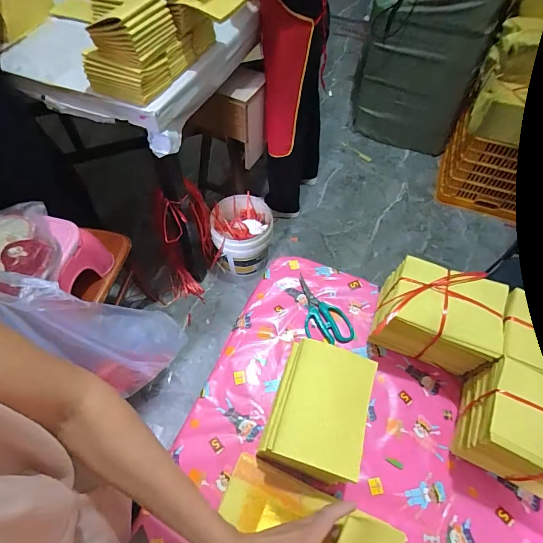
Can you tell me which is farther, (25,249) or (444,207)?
(444,207)

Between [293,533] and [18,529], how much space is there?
0.274m

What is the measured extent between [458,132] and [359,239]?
67.1cm

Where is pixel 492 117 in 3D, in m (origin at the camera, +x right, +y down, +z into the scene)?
(0.858, -0.597, 1.386)

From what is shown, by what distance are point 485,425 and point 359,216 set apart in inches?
53.10

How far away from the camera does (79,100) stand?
914 mm

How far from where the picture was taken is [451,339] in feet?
1.698

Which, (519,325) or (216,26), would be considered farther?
(216,26)

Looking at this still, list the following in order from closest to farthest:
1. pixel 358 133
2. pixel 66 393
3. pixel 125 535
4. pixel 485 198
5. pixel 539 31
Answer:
pixel 66 393 < pixel 125 535 < pixel 539 31 < pixel 485 198 < pixel 358 133

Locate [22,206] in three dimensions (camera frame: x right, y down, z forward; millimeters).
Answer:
(-686, -178, 983)

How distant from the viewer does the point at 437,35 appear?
4.551 ft

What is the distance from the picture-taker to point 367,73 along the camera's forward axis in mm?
1673

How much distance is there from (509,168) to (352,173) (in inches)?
26.53

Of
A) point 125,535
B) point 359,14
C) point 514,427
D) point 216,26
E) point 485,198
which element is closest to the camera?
point 125,535

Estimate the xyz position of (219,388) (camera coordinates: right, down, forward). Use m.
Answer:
(-0.086, 0.194, 0.590)

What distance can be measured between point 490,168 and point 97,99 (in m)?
1.499

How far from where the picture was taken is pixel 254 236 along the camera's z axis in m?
1.386

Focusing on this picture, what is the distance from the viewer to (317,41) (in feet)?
3.823

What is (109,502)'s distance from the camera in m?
0.398

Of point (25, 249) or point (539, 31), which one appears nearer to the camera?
point (25, 249)

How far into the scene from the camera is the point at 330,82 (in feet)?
7.045

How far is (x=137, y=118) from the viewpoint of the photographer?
34.62 inches

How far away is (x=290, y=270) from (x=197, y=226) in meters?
0.760
